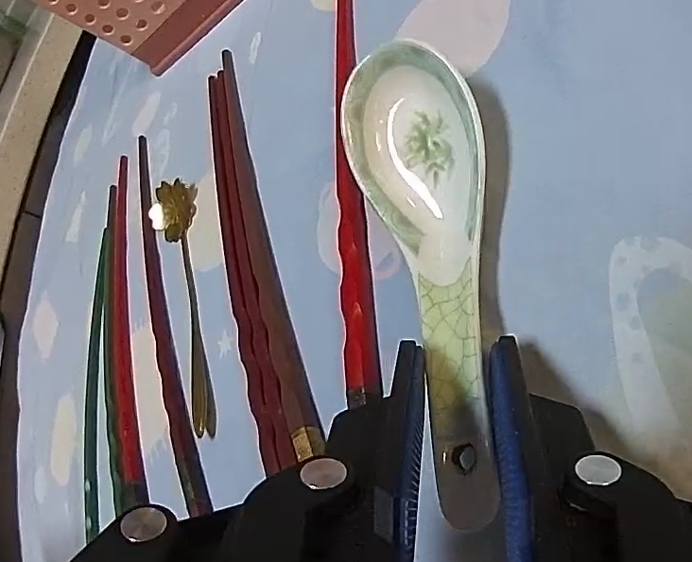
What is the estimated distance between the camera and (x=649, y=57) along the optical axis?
11.6cm

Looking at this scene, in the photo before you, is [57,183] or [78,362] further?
[57,183]

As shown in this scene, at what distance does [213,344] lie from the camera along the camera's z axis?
0.214m

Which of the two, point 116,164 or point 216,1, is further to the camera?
point 116,164

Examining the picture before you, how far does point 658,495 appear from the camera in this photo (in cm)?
6.9

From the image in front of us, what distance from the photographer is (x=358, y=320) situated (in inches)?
6.26

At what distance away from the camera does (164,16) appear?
0.305m

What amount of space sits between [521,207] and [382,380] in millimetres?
57

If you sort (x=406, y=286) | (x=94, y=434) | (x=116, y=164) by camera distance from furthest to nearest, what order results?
1. (x=116, y=164)
2. (x=94, y=434)
3. (x=406, y=286)

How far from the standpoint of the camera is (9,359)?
465 millimetres

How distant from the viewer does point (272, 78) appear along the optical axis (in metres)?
0.236

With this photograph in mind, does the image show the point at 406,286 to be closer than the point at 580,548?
No

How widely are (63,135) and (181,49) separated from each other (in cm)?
30.2

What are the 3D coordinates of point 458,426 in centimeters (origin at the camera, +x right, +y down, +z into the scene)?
(2.4, 3.2, 12.5)

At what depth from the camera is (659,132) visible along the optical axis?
0.111m

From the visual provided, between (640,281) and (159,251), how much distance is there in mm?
218

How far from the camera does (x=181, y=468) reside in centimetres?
20.2

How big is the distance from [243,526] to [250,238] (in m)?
0.141

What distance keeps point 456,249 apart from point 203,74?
212 mm

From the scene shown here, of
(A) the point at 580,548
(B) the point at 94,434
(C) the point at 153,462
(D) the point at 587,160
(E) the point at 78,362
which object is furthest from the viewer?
(E) the point at 78,362

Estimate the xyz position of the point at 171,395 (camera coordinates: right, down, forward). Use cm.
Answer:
(-6.9, 4.5, 22.1)

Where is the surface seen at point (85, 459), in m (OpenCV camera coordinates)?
(-0.141, 0.096, 0.281)

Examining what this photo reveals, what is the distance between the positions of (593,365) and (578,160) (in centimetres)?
4.7
